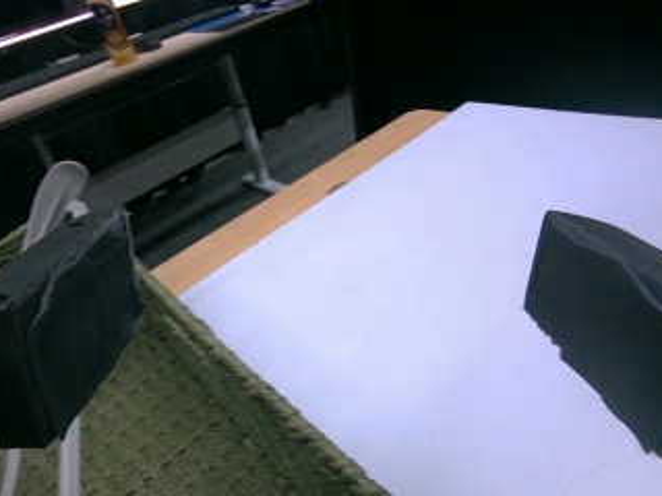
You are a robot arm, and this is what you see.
Compute the depth of pixel 332,73 in camera coordinates. Measure in centimeters. Just the number. -> 266
Pixel 181,387 or pixel 181,220, farther from camera? -> pixel 181,220
Which one is more distant from the lens: pixel 480,34 or pixel 216,296? -> pixel 480,34
Let me know the depth of pixel 443,261. Measure in centimeters. Just the number. -> 40
how far between pixel 181,220 and pixel 193,263
Measure in centimeters. Just the number. -> 152
